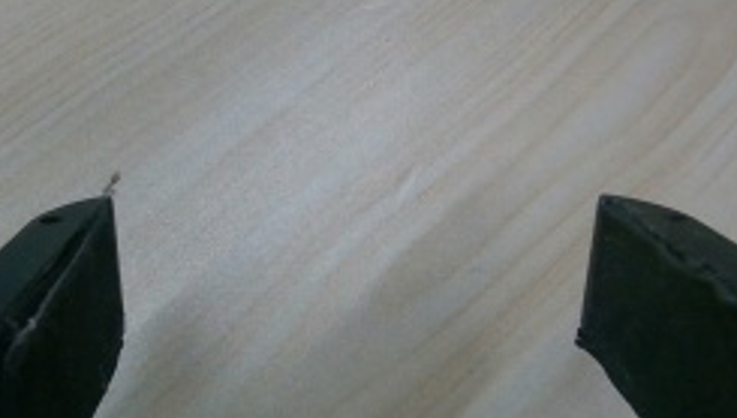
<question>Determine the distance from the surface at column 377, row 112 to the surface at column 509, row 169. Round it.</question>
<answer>approx. 3 cm</answer>
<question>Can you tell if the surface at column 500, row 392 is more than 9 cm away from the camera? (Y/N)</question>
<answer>Y</answer>
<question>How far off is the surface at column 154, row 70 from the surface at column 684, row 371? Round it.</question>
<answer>approx. 11 cm</answer>
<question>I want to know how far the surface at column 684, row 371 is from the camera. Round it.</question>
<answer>approx. 8 cm</answer>
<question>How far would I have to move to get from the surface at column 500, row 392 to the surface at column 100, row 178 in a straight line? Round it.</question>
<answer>approx. 9 cm</answer>
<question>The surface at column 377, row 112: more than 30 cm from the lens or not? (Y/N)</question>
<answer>N</answer>
